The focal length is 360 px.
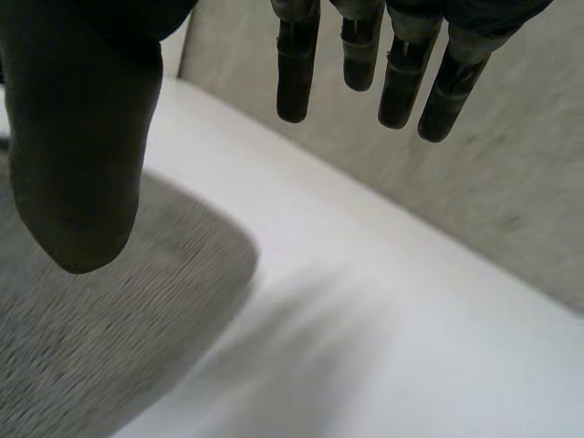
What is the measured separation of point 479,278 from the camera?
0.489 metres

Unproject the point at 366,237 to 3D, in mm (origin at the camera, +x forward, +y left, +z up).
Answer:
(467, -101, -28)

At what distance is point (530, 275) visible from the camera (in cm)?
53.2

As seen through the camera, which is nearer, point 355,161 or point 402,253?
point 402,253

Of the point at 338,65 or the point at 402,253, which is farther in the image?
the point at 338,65

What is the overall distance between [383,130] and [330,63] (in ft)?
0.527

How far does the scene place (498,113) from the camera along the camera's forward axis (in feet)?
1.698

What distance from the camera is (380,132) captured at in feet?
2.049

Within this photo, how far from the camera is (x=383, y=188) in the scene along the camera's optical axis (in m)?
0.639

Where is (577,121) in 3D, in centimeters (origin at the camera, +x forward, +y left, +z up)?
(46.9, -38.0, 12.4)

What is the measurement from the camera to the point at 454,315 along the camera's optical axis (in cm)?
38.6

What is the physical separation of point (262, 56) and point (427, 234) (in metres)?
0.482

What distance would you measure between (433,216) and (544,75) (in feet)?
0.810

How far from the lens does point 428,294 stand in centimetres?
40.2

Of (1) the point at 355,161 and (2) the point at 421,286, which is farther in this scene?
(1) the point at 355,161

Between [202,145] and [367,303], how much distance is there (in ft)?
1.106

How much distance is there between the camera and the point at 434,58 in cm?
55.2

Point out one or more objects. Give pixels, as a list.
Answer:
- towel [101,347]
